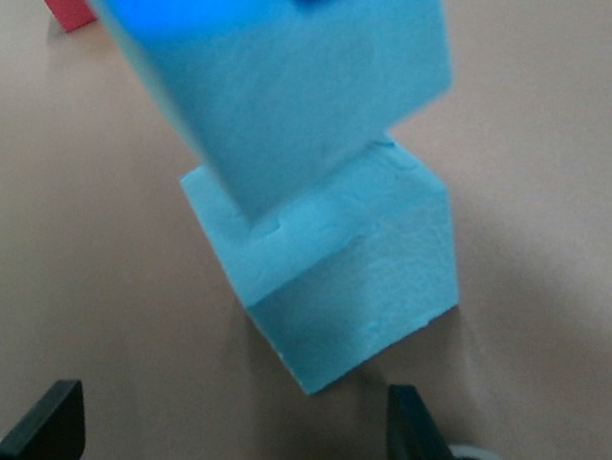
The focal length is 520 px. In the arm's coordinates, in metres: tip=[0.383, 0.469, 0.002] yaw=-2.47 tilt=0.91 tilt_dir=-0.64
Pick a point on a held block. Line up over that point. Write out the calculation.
Held block: pixel (259, 44)
Where the gripper would land: (253, 409)
Error right in the picture ≈ 0.044 m
Error up in the picture ≈ 0.019 m
Picture right, in the arm's axes = (cos(yaw), sin(yaw)) = (cos(-2.47), sin(-2.47)) = (-0.783, -0.622)
Picture up, in the arm's axes = (-sin(yaw), cos(yaw)) = (0.622, -0.783)
Move = error right × picture right + error up × picture up = 0.044 × (-0.783, -0.622) + 0.019 × (0.622, -0.783) = (-0.023, -0.042) m
Goal = tip + move = (0.383, 0.469) + (-0.023, -0.042) = (0.360, 0.427) m
Distance to move = √((-0.023)² + (-0.042)²) = 0.048 m
Lined up before the move (within 0.02 m)? 0.048 ≥ 0.02, so no
